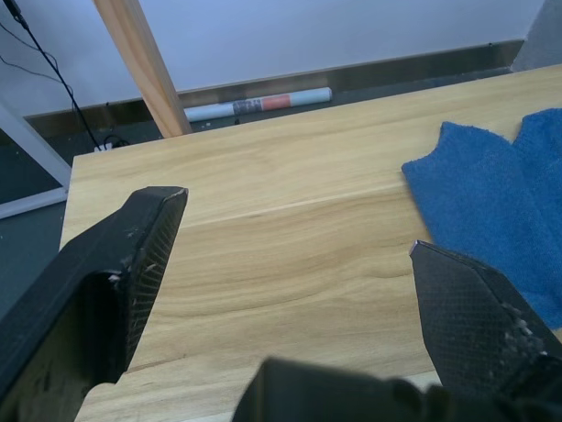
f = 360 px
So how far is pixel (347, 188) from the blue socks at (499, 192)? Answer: Approx. 109 millimetres
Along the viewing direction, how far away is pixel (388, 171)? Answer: Approx. 298 millimetres
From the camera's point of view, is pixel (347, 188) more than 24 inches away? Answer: No
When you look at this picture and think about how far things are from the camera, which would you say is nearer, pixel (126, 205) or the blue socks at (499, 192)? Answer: Pixel (126, 205)
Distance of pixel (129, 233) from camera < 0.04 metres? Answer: No
